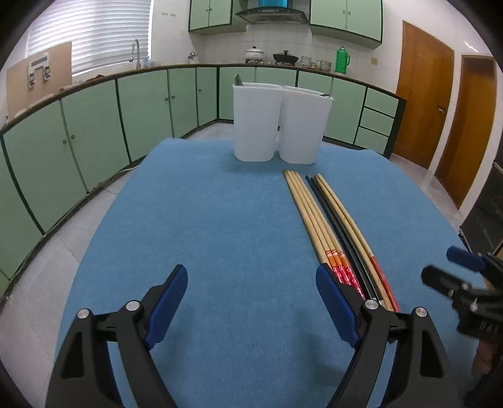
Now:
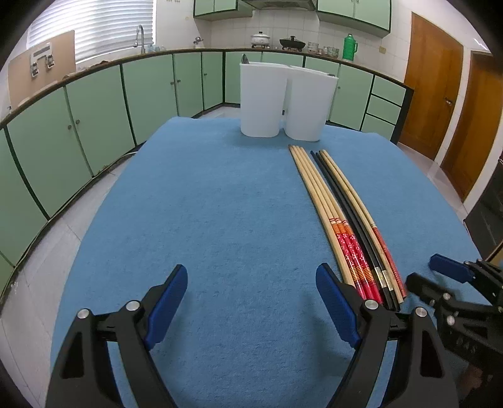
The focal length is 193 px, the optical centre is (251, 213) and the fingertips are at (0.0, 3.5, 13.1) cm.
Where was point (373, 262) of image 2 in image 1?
[370, 293]
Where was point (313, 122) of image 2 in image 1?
[308, 145]
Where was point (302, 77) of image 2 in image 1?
[297, 98]
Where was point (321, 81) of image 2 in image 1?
[315, 103]
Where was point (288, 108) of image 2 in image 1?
[283, 128]
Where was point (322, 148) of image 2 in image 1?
[317, 172]
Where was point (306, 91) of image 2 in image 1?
[301, 113]
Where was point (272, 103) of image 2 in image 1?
[266, 126]
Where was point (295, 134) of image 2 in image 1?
[290, 157]
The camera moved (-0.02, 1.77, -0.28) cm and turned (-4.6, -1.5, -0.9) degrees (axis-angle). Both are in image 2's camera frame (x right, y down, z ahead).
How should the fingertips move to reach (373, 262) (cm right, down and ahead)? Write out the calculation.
Same point in image 1: (370, 293)
Lens distortion: too large to triangulate
Depth by eye: about 14.1 cm
Right of the camera: about 10.8 cm
Down from the camera: about 4.3 cm
Offset = (right, down, depth) - fingertips = (10.8, 4.3, 14.1) - (0.0, 3.5, 13.1) = (10.8, 0.8, 1.0) cm
Between the fingers? no
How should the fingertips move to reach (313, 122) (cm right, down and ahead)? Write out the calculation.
Same point in image 1: (308, 145)
Lens distortion: too large to triangulate
Depth by eye: about 27.3 cm
Right of the camera: about 9.9 cm
Down from the camera: about -14.5 cm
Offset = (right, down, depth) - fingertips = (9.9, -14.5, 27.3) - (0.0, 3.5, 13.1) = (9.9, -18.0, 14.2) cm
Between the fingers? no
